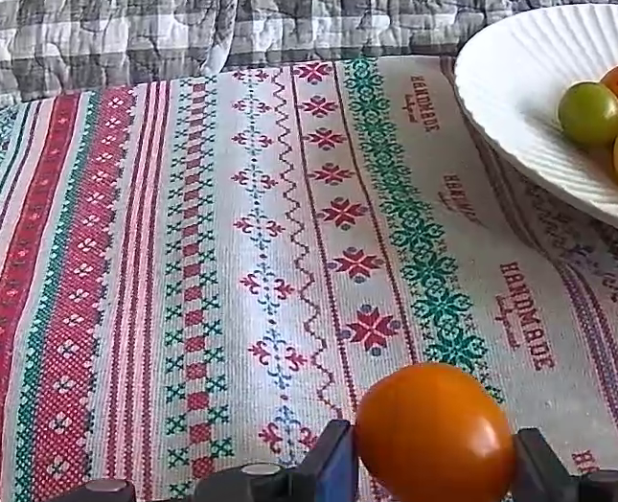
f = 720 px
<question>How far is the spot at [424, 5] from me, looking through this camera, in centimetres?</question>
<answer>approx. 35.7 cm</answer>
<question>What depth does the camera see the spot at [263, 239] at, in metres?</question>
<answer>approx. 0.255 m</answer>
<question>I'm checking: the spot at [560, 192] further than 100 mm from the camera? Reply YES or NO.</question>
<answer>YES</answer>
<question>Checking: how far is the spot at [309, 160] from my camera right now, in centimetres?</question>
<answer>approx. 30.0 cm</answer>
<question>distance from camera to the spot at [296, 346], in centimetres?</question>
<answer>approx. 22.2 cm</answer>
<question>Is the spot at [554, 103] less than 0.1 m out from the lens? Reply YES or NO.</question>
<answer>NO</answer>
